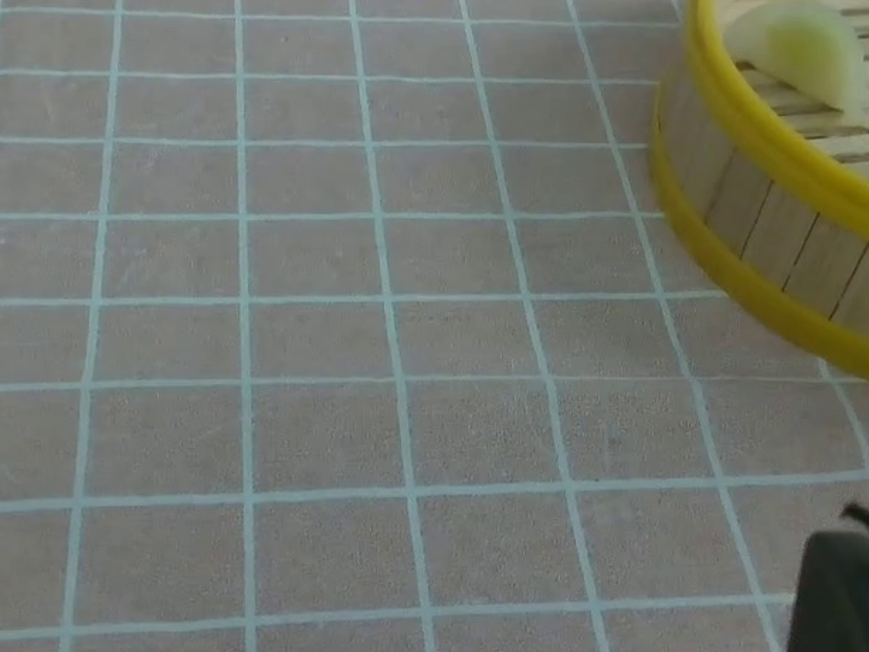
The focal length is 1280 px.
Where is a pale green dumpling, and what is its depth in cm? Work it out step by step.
Location: (793, 37)
Opposite edges: (743, 15), (864, 74)
Apparent size = sqrt((864 - 743)**2 + (74 - 15)**2) = 135 px
Real size ~ 5.0 cm
Distance from the camera = focal length * real size / apparent size = 1280 * 5.0 / 135 = 47.4 cm
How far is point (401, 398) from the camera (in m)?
0.403
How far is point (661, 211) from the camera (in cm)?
47.3
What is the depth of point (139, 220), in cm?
44.6
